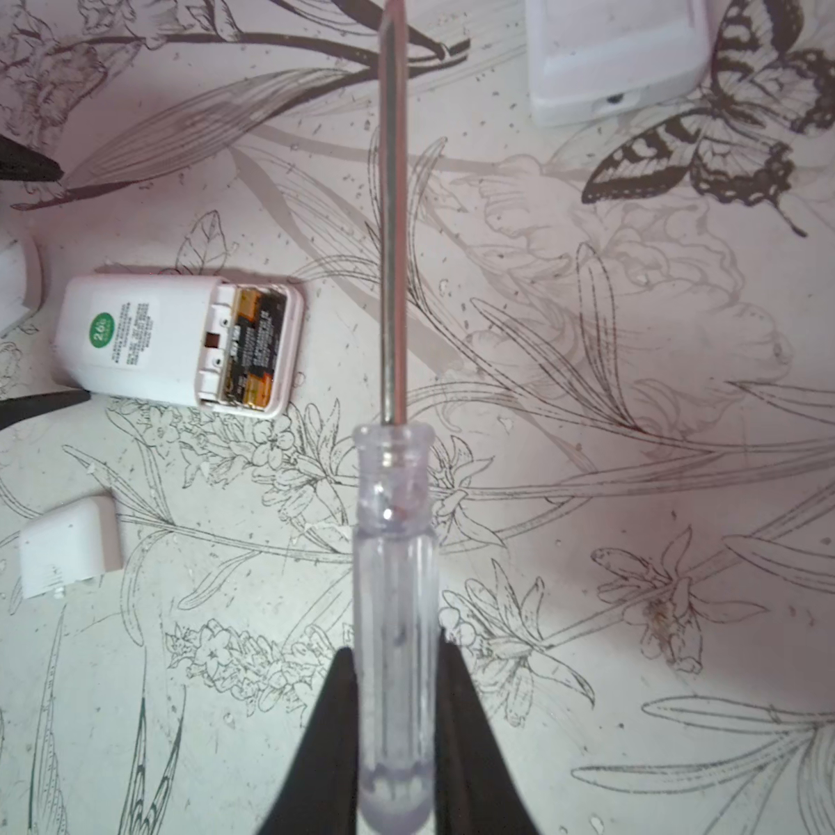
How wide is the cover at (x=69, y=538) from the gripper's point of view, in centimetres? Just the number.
3.6

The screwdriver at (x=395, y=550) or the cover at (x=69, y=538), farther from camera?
cover

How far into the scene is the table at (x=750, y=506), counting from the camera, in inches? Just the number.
5.5

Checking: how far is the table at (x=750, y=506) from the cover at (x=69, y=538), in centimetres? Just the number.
26.6

